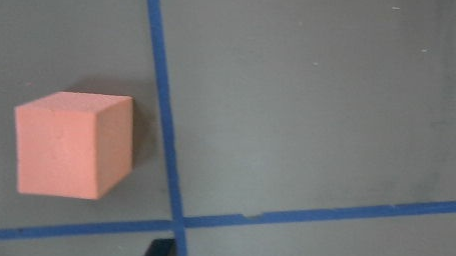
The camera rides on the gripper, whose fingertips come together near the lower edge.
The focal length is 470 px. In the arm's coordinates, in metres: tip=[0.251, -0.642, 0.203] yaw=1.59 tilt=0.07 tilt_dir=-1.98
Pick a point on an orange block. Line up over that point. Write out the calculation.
Orange block: pixel (73, 135)
Going straight down, the gripper lands at: (315, 133)
Gap right in the image ~ -0.161 m
Gap up in the image ~ 0.013 m
Image right, in the arm's axes = (cos(yaw), sin(yaw)) = (cos(1.59), sin(1.59)) = (-0.019, 1.000)
Image up, in the arm's axes = (-sin(yaw), cos(yaw)) = (-1.000, -0.019)
Move = gap right * image right + gap up * image up = -0.161 * (-0.019, 1.000) + 0.013 * (-1.000, -0.019) = (-0.010, -0.161) m
Target = tip + move = (0.251, -0.642) + (-0.010, -0.161) = (0.241, -0.803) m
Length of the move = sqrt((-0.010)**2 + (-0.161)**2) = 0.161 m
Lined up to begin with (within 0.02 m)? 0.161 >= 0.02, so no
